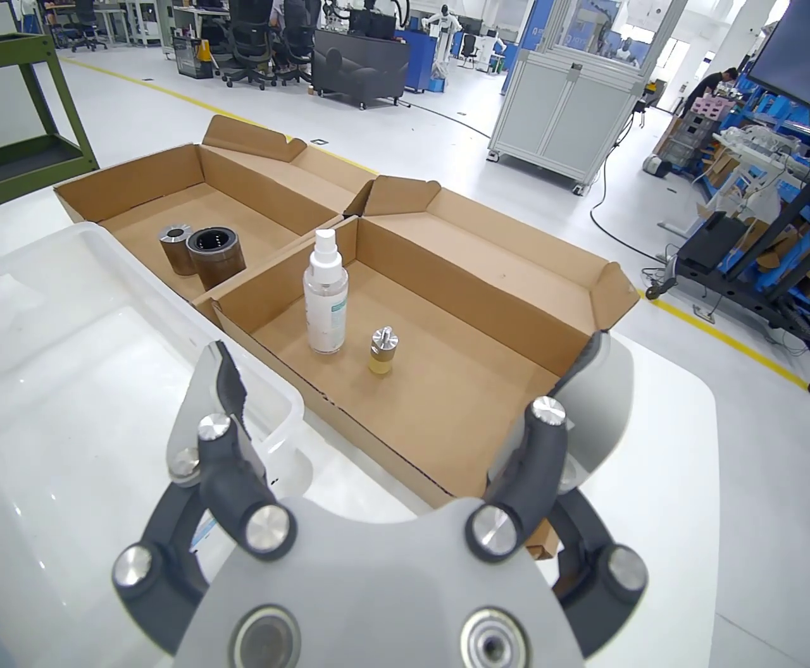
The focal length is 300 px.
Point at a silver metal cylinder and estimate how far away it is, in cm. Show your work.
Pixel: (173, 237)
Edge pixels: (175, 224), (179, 275)
Size in the image = sqrt((179 - 175)^2 + (275 - 224)^2) = 51 px
Physical size ≈ 6.0 cm
Distance = focal length * physical size / size in the image = 300 * 6.0 / 51 = 35.3 cm
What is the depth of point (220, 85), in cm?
303.4
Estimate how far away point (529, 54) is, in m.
1.812
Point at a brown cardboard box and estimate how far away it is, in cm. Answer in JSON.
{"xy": [490, 305], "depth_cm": 34.9}
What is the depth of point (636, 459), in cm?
28.9
